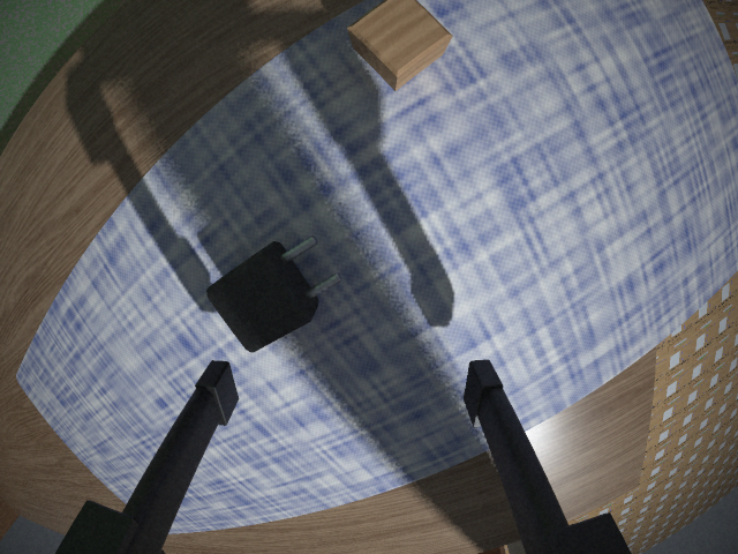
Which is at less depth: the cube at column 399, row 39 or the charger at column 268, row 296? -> The cube
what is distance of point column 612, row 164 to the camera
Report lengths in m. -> 0.133 metres
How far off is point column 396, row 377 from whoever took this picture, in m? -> 0.175 metres
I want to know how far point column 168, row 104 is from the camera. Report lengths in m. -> 0.134 metres
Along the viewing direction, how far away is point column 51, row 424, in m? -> 0.227 metres
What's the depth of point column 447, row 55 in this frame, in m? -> 0.124 metres
